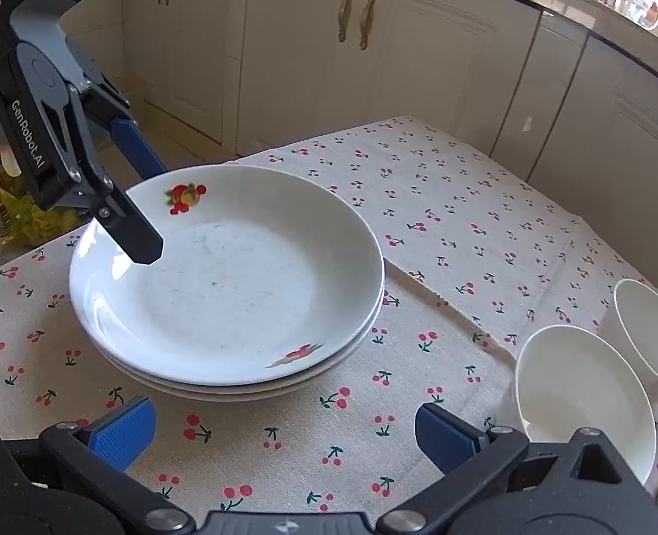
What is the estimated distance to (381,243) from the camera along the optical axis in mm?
327

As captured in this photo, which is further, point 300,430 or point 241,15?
point 241,15

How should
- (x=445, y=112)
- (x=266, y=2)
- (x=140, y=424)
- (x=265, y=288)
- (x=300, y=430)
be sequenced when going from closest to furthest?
(x=140, y=424), (x=300, y=430), (x=265, y=288), (x=445, y=112), (x=266, y=2)

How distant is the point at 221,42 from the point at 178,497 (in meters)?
1.231

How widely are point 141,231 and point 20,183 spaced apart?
1.177 metres

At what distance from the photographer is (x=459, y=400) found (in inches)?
8.94

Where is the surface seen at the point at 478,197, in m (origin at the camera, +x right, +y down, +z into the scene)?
(0.163, -0.078, 0.418)

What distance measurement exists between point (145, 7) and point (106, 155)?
62.3cm

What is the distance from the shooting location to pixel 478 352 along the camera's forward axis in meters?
0.257

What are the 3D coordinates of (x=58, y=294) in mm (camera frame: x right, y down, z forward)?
(-183, 15, 231)

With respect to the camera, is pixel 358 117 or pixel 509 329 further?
pixel 358 117

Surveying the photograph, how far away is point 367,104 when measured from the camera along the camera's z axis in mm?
861

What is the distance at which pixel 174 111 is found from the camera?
4.639 feet

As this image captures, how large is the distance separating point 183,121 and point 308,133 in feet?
2.129

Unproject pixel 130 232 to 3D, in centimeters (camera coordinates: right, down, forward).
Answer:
(-9.2, -1.8, 17.3)

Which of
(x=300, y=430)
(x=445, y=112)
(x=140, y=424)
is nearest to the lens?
(x=140, y=424)

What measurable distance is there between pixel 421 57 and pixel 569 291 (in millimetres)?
585

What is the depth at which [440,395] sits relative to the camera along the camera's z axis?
22.7 centimetres

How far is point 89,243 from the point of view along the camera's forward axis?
0.212 m

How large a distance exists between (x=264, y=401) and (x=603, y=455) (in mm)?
172

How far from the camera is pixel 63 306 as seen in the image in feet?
0.741

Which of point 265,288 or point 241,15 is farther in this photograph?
point 241,15

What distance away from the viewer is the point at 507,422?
7.17 inches
